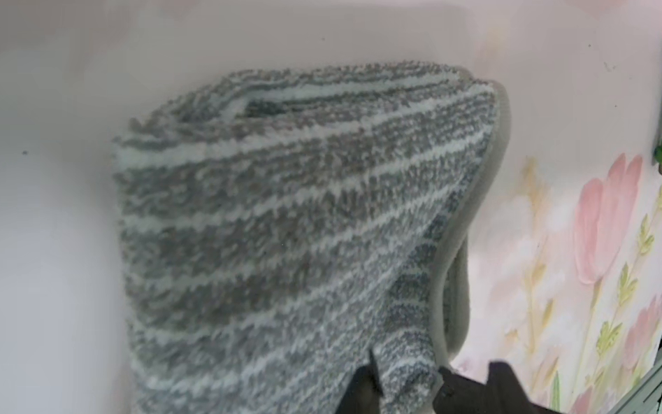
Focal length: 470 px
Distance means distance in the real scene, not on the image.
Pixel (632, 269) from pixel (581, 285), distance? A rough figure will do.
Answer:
roughly 10 centimeters
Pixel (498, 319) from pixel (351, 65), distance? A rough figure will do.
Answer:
roughly 18 centimeters
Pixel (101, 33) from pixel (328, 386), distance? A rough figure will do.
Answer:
roughly 12 centimeters
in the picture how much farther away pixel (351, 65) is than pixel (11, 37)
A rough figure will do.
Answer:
The gap is 4 centimeters.
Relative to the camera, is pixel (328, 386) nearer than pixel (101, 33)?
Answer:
no
